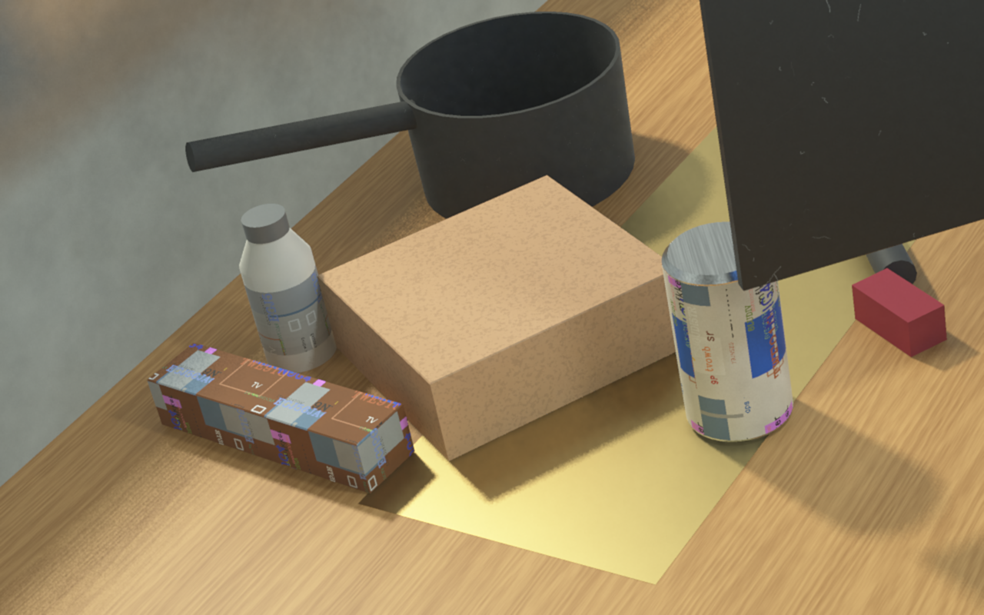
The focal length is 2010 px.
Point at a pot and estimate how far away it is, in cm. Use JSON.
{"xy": [483, 84], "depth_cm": 159.1}
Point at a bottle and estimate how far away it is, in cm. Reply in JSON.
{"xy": [284, 292], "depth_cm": 133.7}
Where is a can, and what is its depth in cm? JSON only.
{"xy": [726, 340], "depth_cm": 117.2}
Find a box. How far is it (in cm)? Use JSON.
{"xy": [283, 416], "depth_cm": 126.1}
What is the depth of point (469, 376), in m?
1.234
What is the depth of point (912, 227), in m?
1.135
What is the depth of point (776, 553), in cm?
112.7
